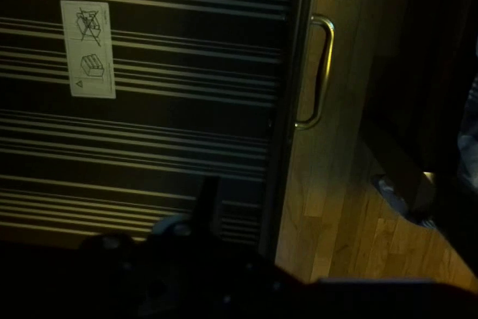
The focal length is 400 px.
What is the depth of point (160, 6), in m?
0.392
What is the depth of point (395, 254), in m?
1.403
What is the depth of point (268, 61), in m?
0.406
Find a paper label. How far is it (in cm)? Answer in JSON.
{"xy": [87, 50], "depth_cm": 41.2}
